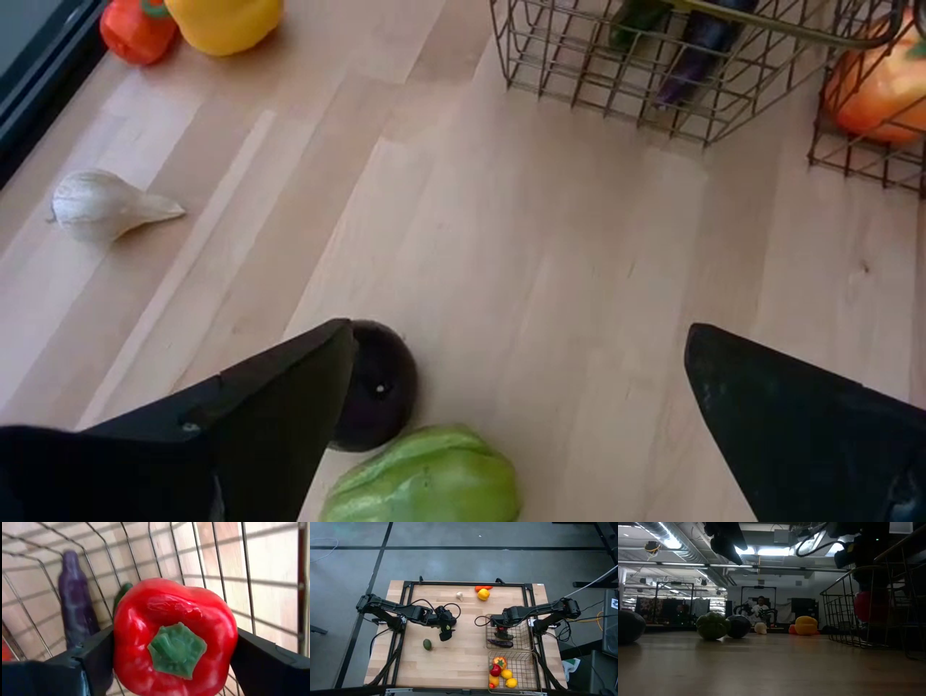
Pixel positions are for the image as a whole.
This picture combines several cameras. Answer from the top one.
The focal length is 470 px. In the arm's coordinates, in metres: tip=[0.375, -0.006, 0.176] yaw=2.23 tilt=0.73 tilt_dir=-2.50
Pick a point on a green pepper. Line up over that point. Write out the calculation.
Green pepper: at (420, 475)
Going straight down, the gripper lands at: (484, 412)
Error right in the image ≈ -0.032 m
Error up in the image ≈ -0.033 m
Image right, in the arm's axes = (cos(yaw), sin(yaw)) = (cos(2.23), sin(2.23)) = (-0.612, 0.790)
Image up, in the arm's axes = (-sin(yaw), cos(yaw)) = (-0.790, -0.612)
Move = error right * image right + error up * image up = -0.032 * (-0.612, 0.790) + (-0.033) * (-0.790, -0.612) = (0.046, -0.005) m
New position = tip + move = (0.375, -0.006) + (0.046, -0.005) = (0.421, -0.011) m
Distance to move = sqrt(0.046^2 + (-0.005)^2) = 0.046 m
Lined up before the move (within 0.02 m)? 0.046 >= 0.02, so no
